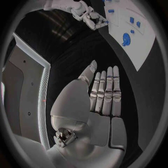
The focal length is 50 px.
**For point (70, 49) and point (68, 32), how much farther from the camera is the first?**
~27.9 centimetres

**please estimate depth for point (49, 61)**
~131.1 centimetres

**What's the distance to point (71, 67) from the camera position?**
~97.8 centimetres

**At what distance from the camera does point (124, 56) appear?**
~28.3 centimetres

